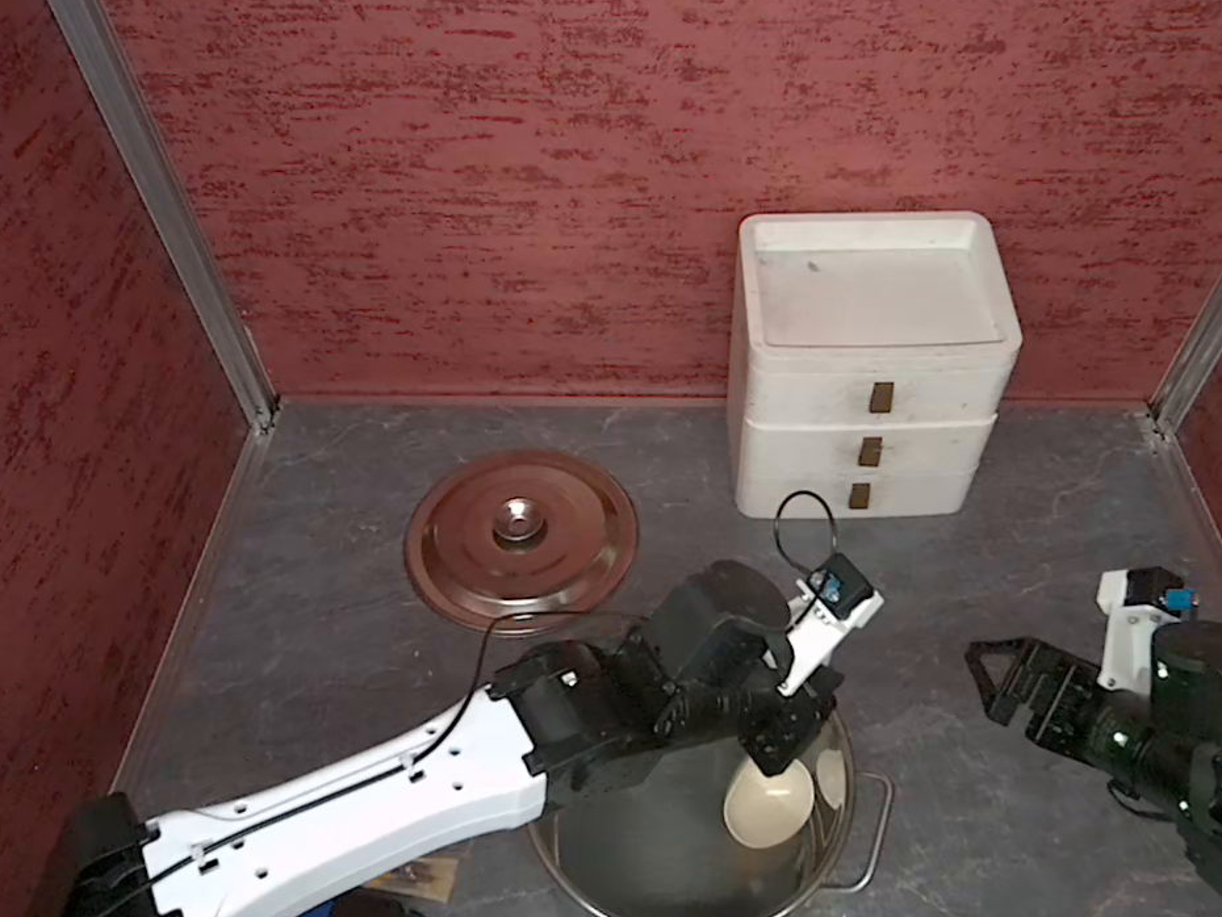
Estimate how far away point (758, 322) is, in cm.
95.5
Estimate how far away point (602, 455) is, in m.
1.185
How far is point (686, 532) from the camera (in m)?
1.111
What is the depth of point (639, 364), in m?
1.223
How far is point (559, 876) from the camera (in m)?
0.693
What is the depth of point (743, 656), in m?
0.534
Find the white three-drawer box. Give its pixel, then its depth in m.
(874, 357), 0.935 m
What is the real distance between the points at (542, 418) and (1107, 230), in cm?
70.3
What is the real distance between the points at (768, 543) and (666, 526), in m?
0.120
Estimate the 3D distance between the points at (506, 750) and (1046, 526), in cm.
82.4
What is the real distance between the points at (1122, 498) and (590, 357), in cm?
67.8
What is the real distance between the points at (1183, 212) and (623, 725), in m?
0.914
